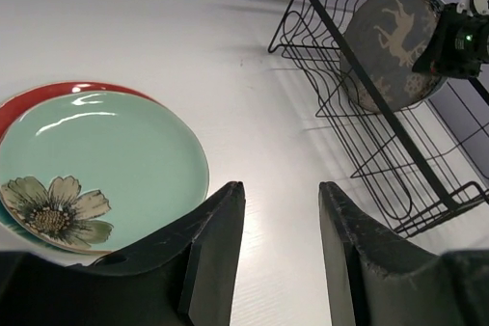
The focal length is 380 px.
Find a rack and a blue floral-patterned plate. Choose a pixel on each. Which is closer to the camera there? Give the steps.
Rack: at (402, 166), depth ≈ 66.3 cm
Blue floral-patterned plate: at (97, 168), depth ≈ 38.3 cm
Depths: 38.3 < 66.3
Closer to the camera: blue floral-patterned plate
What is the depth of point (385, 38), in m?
0.663
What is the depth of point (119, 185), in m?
0.383
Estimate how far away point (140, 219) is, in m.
0.369
